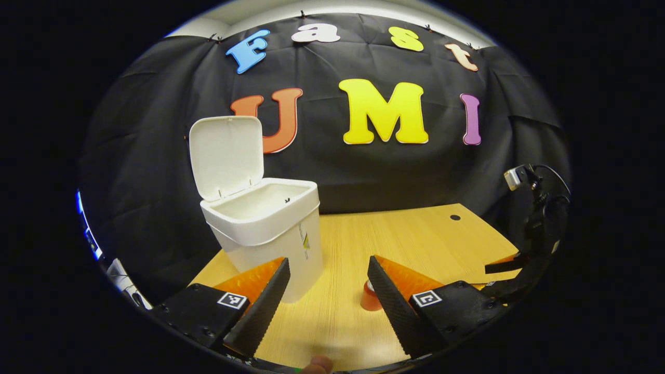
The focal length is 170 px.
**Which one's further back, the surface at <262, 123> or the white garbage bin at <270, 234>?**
surface at <262, 123>

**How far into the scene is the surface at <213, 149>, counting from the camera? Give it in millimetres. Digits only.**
278

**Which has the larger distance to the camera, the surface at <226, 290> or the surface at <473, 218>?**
surface at <473, 218>

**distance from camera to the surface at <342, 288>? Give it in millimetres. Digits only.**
344

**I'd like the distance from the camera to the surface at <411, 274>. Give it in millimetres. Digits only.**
100

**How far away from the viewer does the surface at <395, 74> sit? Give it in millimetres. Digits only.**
456

